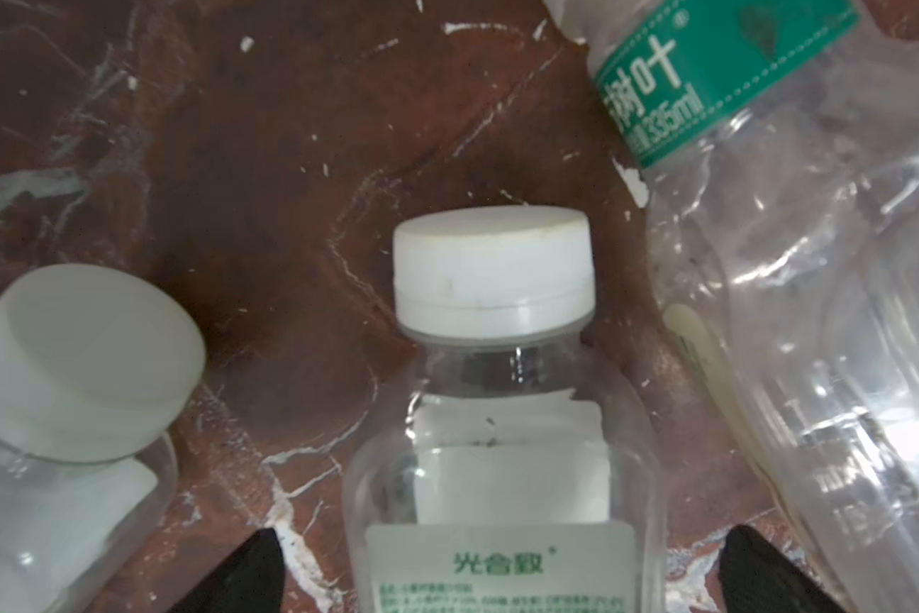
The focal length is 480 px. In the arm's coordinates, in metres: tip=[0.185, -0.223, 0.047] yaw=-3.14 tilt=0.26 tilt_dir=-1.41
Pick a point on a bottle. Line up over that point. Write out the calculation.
Bottle: pixel (1, 472)
Spot straight below the gripper: (498, 562)
Error right in the picture ≈ -0.104 m
Error up in the picture ≈ 0.013 m
Picture right, in the arm's axes = (cos(yaw), sin(yaw)) = (cos(-3.14), sin(-3.14)) = (-1.000, -0.002)
Picture up, in the arm's axes = (-sin(yaw), cos(yaw)) = (0.002, -1.000)
Move = error right × picture right + error up × picture up = -0.104 × (-1.000, -0.002) + 0.013 × (0.002, -1.000) = (0.104, -0.013) m
Target = tip + move = (0.185, -0.223) + (0.104, -0.013) = (0.289, -0.236) m
Length of the move = √(0.104² + (-0.013)²) = 0.105 m
Lined up before the move (within 0.02 m)? 0.105 ≥ 0.02, so no
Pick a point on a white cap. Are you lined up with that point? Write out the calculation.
White cap: pixel (76, 368)
Spot straight below the gripper: (498, 562)
Error right in the picture ≈ -0.082 m
Error up in the picture ≈ 0.035 m
Picture right, in the arm's axes = (cos(yaw), sin(yaw)) = (cos(-3.14), sin(-3.14)) = (-1.000, -0.002)
Picture up, in the arm's axes = (-sin(yaw), cos(yaw)) = (0.002, -1.000)
Move = error right × picture right + error up × picture up = -0.082 × (-1.000, -0.002) + 0.035 × (0.002, -1.000) = (0.082, -0.035) m
Target = tip + move = (0.185, -0.223) + (0.082, -0.035) = (0.267, -0.258) m
Length of the move = √(0.082² + (-0.035)²) = 0.089 m
Lined up (within 0.02 m)? 0.089 ≥ 0.02, so no
